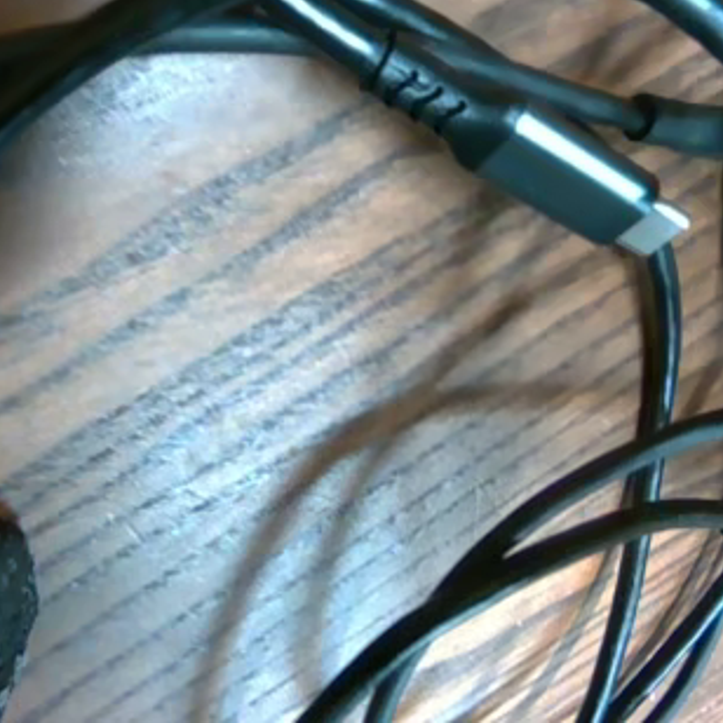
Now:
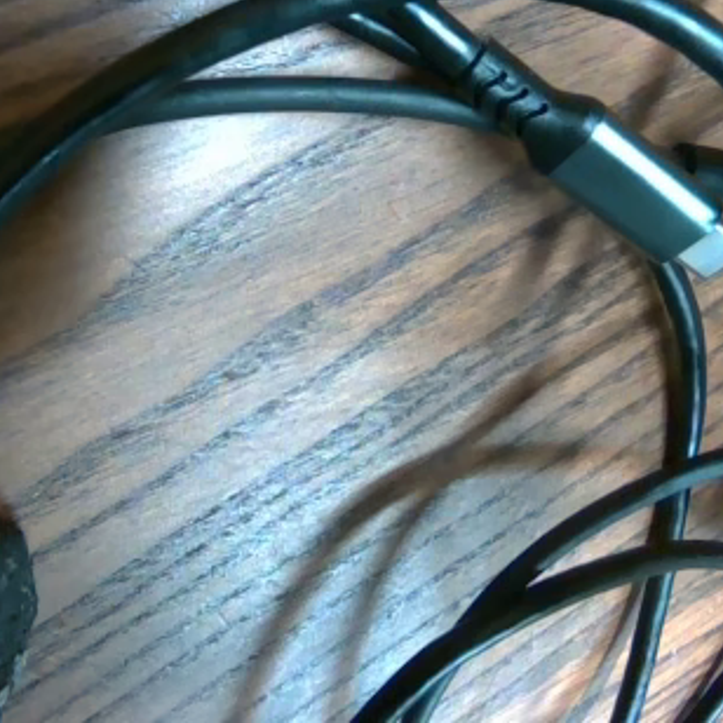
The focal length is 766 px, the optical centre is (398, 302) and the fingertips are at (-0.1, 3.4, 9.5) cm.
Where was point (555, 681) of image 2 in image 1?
[528, 636]
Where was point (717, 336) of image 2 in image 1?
[688, 275]
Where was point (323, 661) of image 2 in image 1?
[287, 622]
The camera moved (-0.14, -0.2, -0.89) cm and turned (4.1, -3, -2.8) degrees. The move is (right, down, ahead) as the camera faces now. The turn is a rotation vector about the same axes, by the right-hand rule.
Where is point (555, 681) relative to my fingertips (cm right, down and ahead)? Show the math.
Match in image 1: (528, 636)
Lens distortion: too large to triangulate
Depth by eye ≈ 14.7 cm
Right of the camera = (x − centre x) × depth ÷ focal length = (555 − 398) × 14.7 ÷ 766 = 3.0 cm
Down from the camera = (y − centre y) × depth ÷ focal length = (681 − 302) × 14.7 ÷ 766 = 7.3 cm
From the fingertips = (right, down, depth) − fingertips = (3.0, 7.3, 14.7) − (-0.1, 3.4, 9.5) = (3.1, 3.9, 5.2) cm
Between the fingers? no
